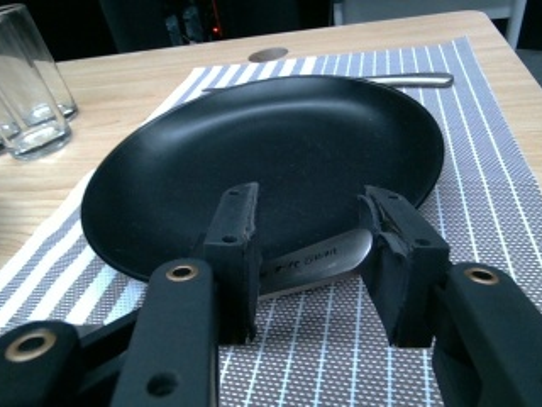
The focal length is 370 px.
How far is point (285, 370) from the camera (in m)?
0.144
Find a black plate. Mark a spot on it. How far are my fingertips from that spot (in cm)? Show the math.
Where the fingertips would meet: at (309, 225), depth ≈ 11.2 cm
Black plate: at (317, 136), depth ≈ 25.6 cm
Ahead = object depth - fingertip depth = 25.6 - 11.2 = 14.4 cm
Right of the fingertips ≈ 1.7 cm
Down from the fingertips ≈ -5.3 cm
Total distance = sqrt(ahead^2 + right^2 + down^2) = sqrt(14.4^2 + 1.7^2 + (-5.3)^2) = 15.4 cm
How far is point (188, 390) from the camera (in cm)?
4.6
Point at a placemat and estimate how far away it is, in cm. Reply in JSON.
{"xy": [319, 360], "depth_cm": 14.4}
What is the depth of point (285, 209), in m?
0.210
